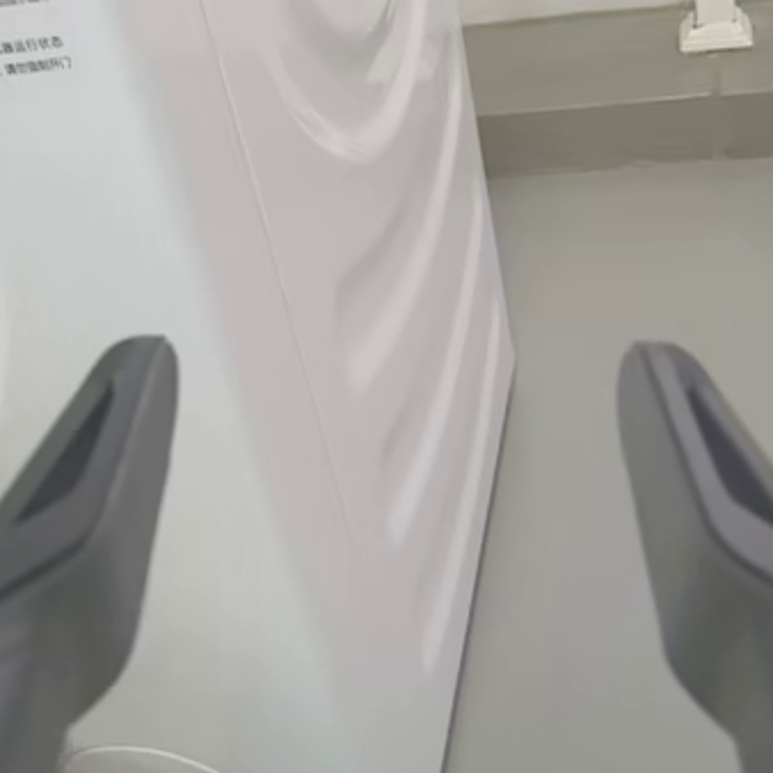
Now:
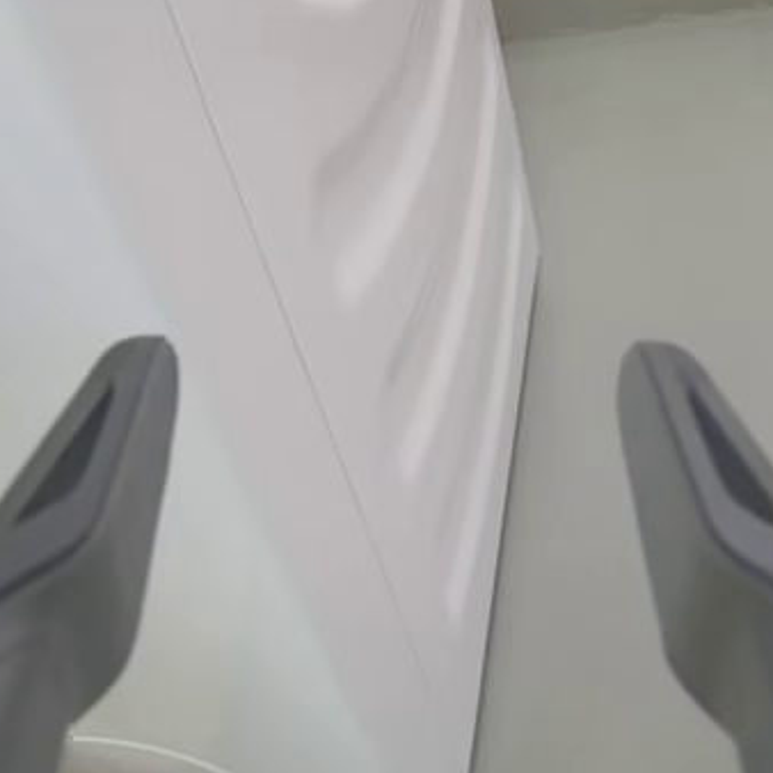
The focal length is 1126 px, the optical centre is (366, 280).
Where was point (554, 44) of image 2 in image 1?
[535, 181]
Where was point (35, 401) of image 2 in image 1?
hidden
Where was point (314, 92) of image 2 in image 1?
[341, 225]
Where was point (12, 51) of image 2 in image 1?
[149, 196]
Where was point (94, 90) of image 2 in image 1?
[200, 224]
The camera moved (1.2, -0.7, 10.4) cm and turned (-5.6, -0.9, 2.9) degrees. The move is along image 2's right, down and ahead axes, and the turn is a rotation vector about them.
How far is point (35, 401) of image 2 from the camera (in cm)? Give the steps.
Match in image 1: hidden, so can't triangulate
Depth ≈ 31.1 cm
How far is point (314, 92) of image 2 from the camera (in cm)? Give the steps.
Match in image 1: (341, 225)
Lens distortion: small
With the camera's turn undone = (341, 225) rotated by (5.6, 0.9, -2.9) degrees = (353, 115)
Shift in x = 353 - 314 = 39 px
Pixels from centre = 353 - 366 = -13 px
Depth = (focal length * move right - pixels from centre * move ahead) / shift = (1126 * 1.2 - (-13) * 10.4) / 39 = (1351.2 - (-135.2)) / 39 = 1486.4 / 39 = 38.1 cm
